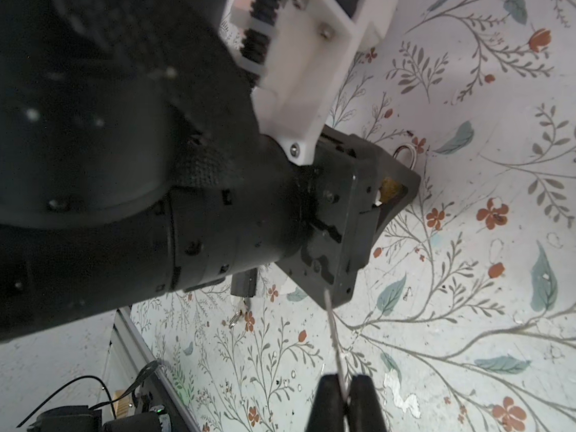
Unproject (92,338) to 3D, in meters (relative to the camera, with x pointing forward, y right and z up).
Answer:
(0.712, -0.346, -0.207)

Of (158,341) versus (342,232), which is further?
(158,341)

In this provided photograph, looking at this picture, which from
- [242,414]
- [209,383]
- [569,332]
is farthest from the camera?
[209,383]

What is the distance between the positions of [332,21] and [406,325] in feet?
0.559

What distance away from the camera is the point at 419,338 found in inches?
8.09

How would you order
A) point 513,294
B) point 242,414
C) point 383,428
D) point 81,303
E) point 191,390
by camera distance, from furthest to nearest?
point 191,390
point 242,414
point 513,294
point 81,303
point 383,428

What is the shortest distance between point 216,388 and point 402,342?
0.247 meters

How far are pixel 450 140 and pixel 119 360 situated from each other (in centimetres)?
66.2

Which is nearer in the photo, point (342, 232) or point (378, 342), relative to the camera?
point (342, 232)

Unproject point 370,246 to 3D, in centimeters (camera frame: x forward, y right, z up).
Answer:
(16.0, 4.0, -1.3)

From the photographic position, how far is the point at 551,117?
0.516 feet

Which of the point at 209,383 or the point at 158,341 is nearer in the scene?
the point at 209,383

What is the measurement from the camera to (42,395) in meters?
0.681

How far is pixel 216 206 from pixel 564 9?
20.1 centimetres

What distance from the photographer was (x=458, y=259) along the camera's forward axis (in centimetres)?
19.1

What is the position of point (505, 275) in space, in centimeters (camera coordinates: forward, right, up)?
(16.9, 11.7, -3.0)

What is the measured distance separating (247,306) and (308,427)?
0.962 feet

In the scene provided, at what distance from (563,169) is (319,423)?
0.164 meters

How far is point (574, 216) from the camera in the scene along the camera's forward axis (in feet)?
0.476

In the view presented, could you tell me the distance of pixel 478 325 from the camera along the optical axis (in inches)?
6.98

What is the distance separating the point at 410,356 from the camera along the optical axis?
0.686 feet

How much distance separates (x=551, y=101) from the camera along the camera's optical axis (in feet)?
0.518

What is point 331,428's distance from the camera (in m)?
0.074
